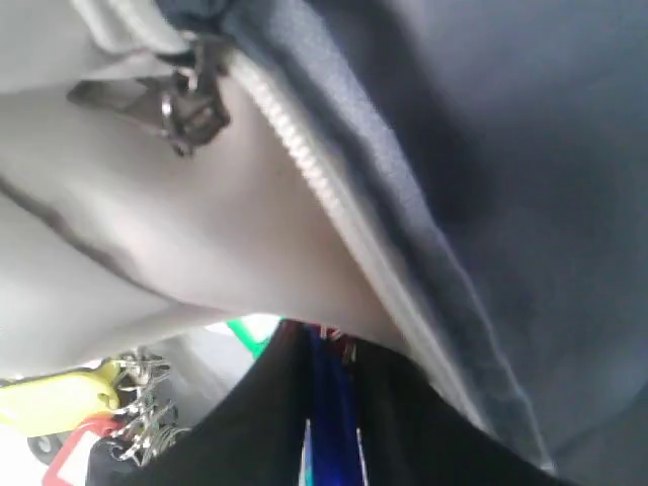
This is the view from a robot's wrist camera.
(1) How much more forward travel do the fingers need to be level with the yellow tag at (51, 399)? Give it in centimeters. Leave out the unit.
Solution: 4.6
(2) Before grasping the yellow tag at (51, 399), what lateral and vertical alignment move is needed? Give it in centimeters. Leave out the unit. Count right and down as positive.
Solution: [-9.9, +5.2]
